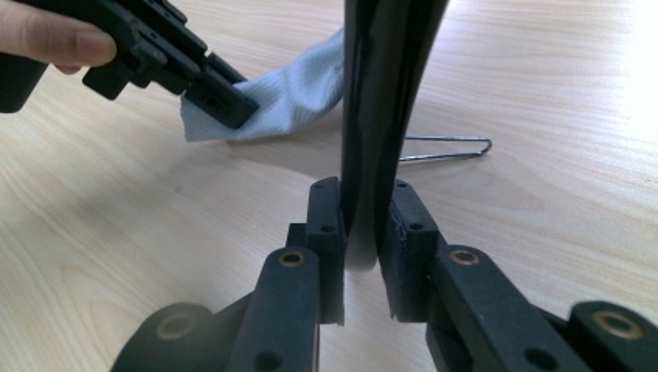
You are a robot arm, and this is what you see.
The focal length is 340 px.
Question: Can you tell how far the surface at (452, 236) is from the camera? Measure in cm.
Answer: 17.4

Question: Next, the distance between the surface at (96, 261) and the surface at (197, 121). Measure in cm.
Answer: 10.7

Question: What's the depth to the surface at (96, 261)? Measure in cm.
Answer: 20.8

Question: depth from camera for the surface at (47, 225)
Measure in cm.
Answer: 23.6

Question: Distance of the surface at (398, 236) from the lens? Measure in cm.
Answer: 8.1

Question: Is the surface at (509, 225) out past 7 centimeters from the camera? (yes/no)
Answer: Yes.

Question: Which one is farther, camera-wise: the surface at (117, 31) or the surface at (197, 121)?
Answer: surface at (197, 121)

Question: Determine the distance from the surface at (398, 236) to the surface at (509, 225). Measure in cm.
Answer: 11.9

